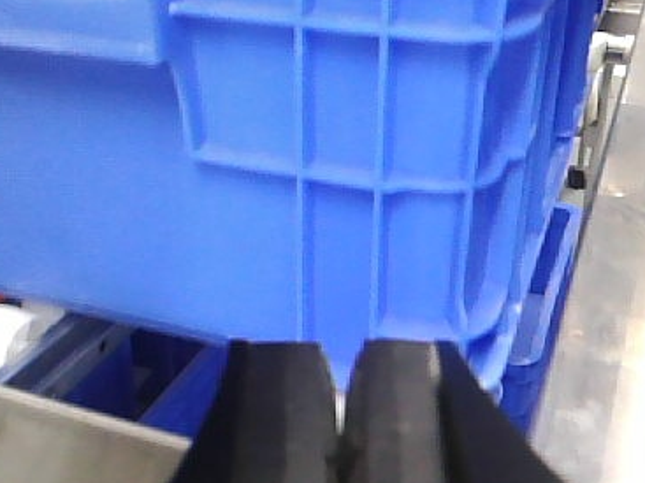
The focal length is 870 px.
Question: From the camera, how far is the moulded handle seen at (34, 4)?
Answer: 263mm

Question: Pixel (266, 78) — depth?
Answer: 270mm

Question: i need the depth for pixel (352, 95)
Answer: 266mm

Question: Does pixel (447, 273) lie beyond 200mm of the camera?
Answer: Yes

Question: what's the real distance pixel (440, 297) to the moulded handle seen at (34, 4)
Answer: 159mm

